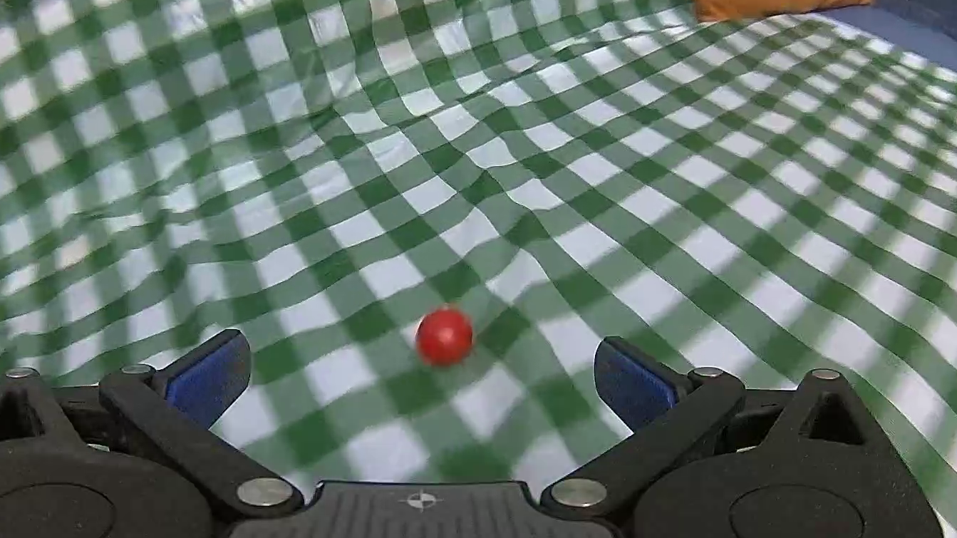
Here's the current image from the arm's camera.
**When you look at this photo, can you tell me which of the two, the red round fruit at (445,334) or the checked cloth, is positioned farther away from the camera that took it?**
The checked cloth

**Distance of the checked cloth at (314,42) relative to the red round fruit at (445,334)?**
About 313 millimetres

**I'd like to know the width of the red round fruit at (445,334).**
About 29 millimetres

